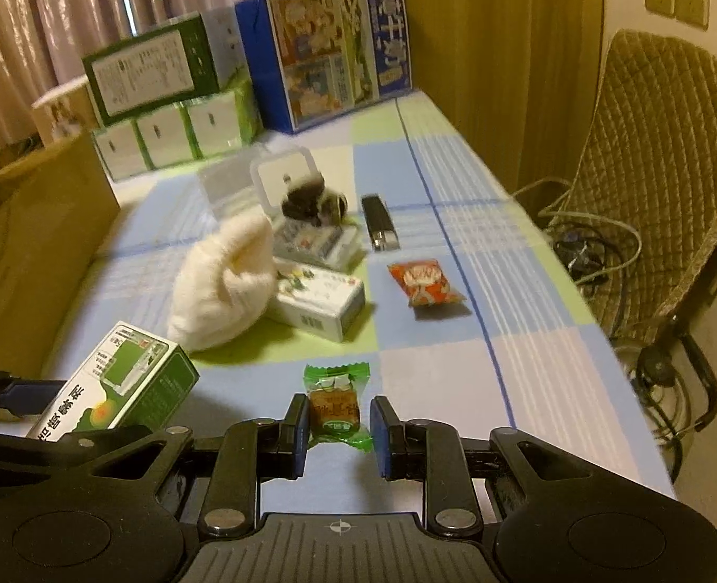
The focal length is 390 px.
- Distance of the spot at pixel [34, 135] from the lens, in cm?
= 117.2
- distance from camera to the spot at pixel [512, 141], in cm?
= 82.7
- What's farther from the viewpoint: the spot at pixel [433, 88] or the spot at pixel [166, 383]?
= spot at pixel [433, 88]
